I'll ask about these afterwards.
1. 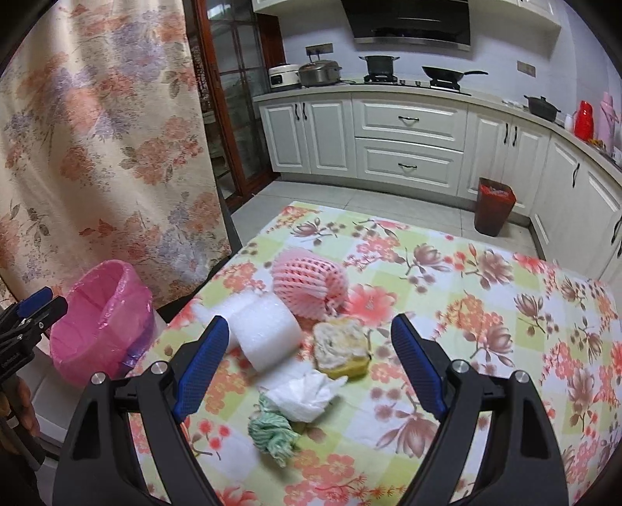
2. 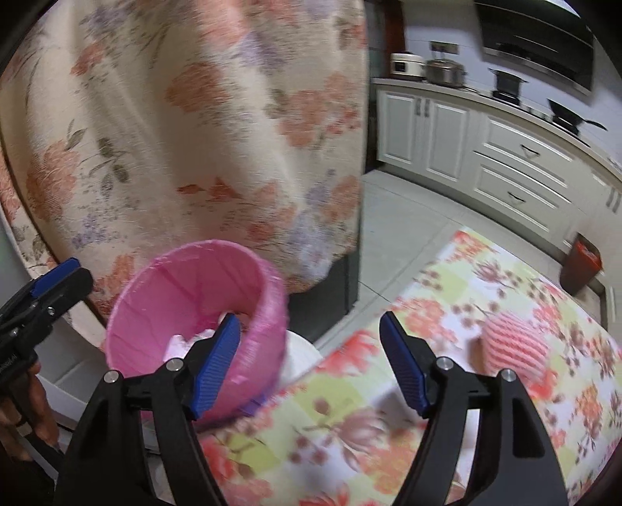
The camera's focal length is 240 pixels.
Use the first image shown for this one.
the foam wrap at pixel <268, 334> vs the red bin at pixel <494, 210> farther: red bin
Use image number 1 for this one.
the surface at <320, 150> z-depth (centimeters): 165.5
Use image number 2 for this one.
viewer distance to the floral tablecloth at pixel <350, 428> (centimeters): 19.4
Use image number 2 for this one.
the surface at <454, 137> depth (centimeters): 118.0
